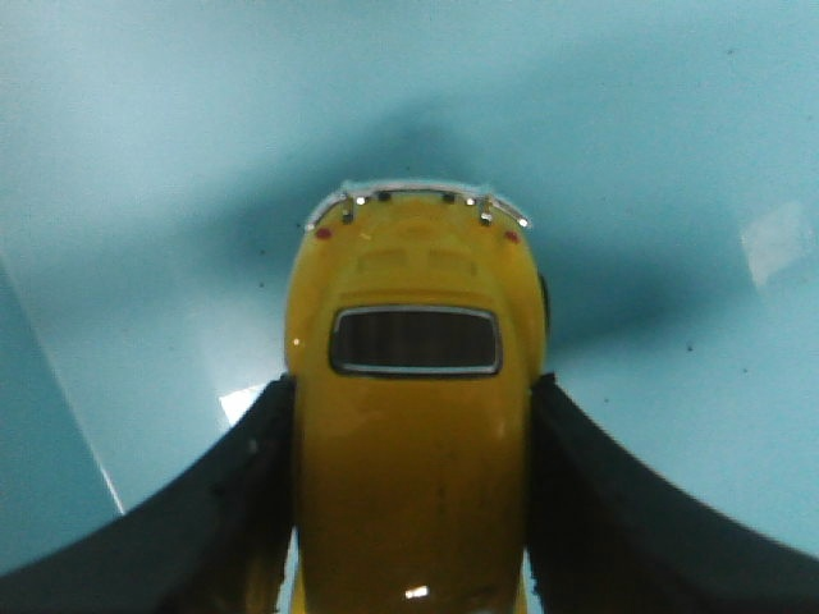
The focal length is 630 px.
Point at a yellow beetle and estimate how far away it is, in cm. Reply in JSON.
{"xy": [416, 333], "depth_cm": 10.0}
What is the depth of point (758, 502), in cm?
16.5
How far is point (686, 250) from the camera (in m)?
0.154
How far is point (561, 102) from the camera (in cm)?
14.9
